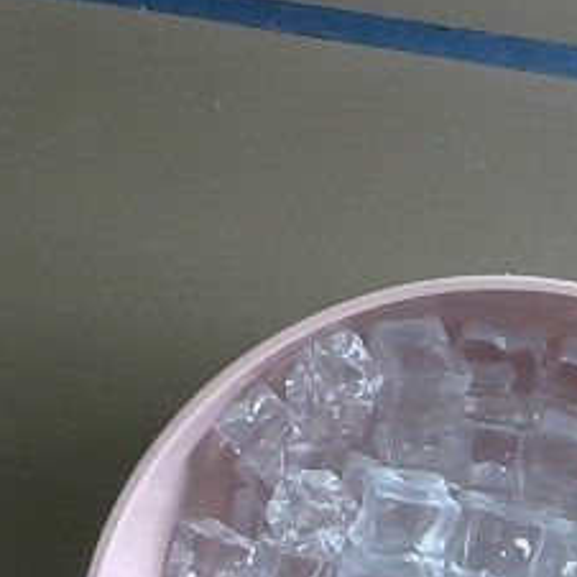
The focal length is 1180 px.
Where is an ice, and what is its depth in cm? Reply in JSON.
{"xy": [208, 555], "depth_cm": 33.5}
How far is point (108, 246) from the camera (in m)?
0.38
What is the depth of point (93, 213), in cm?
37.8
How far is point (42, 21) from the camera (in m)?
0.38
